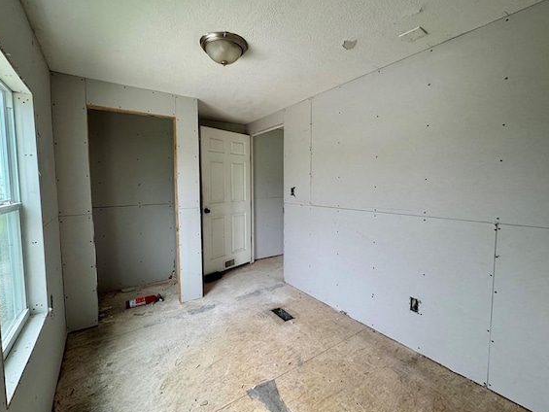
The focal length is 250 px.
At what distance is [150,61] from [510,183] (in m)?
2.56

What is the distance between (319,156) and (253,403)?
7.08 feet

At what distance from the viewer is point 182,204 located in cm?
271

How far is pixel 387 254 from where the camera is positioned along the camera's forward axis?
6.98 feet

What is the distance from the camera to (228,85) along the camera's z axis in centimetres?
238

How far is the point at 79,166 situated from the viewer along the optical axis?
84.9 inches

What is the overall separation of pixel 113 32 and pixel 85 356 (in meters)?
2.30

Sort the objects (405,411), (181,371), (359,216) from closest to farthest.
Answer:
(405,411) → (181,371) → (359,216)

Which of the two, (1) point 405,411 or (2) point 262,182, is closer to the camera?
(1) point 405,411

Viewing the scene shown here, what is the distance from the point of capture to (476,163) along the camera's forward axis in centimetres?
161

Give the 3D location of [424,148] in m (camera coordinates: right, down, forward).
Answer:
(1.09, -0.43, 1.85)

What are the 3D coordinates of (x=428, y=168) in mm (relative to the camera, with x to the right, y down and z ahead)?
(1113, -275, 1832)

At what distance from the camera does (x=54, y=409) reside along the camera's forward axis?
146cm

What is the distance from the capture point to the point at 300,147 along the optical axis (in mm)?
2923

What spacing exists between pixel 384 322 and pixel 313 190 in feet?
4.62

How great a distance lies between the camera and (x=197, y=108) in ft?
9.40

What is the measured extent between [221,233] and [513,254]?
3052 millimetres

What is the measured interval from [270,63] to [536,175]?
1.83m

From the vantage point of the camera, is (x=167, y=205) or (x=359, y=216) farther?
(x=167, y=205)

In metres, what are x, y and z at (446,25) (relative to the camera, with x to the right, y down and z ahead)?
(1.04, -1.10, 1.52)

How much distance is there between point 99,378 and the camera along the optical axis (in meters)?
1.69

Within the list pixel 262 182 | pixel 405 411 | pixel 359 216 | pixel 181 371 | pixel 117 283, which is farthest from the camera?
pixel 262 182

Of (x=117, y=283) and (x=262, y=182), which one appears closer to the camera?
(x=117, y=283)
